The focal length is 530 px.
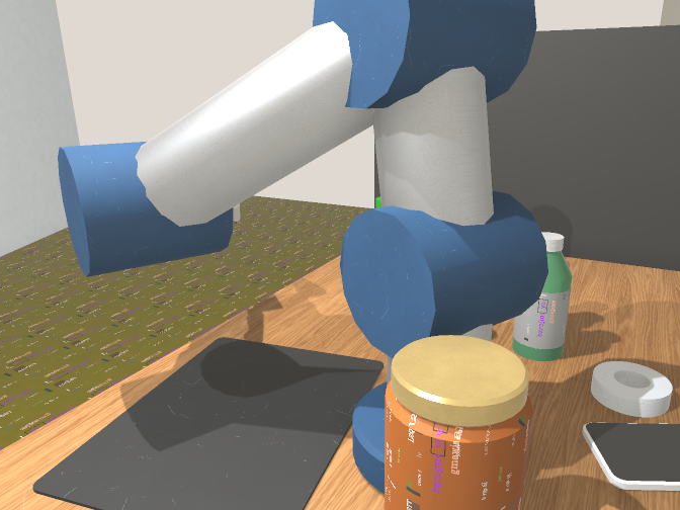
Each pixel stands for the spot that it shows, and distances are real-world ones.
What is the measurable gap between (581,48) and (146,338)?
247.3 cm

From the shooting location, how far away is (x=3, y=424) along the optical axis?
2075mm

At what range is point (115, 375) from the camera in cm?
239.2

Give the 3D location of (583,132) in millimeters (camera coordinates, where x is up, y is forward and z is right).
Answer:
(199, 839, 395)

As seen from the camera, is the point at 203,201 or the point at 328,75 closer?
the point at 328,75

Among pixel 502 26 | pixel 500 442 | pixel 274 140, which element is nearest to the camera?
pixel 500 442

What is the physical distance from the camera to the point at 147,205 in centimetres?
40.9

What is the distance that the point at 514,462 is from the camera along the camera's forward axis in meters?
0.26

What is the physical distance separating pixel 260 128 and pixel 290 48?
58mm

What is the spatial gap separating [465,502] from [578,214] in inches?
28.75

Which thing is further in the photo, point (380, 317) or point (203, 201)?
point (203, 201)

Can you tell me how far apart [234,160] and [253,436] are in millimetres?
236

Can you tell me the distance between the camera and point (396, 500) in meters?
0.29

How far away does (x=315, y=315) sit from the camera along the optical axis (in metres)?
0.70

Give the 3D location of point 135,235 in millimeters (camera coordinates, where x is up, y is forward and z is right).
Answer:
(15, 410, -155)

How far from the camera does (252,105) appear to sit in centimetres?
36.7

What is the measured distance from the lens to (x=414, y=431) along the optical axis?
0.26 metres
